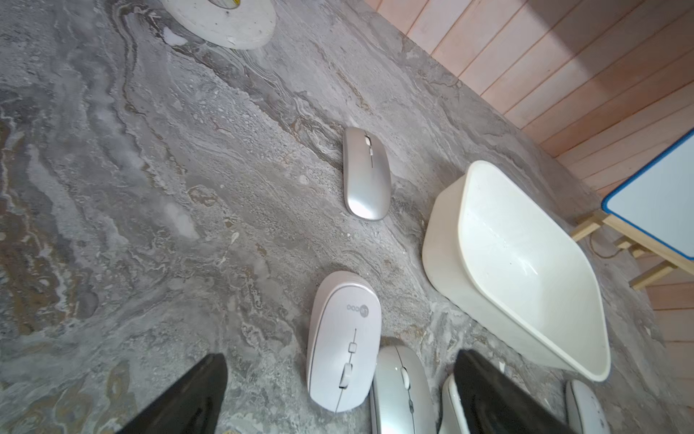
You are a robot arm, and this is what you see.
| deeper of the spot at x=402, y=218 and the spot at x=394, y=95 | the spot at x=394, y=95 |
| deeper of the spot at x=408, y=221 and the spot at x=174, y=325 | the spot at x=408, y=221 |
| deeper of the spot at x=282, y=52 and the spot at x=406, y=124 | the spot at x=406, y=124 |
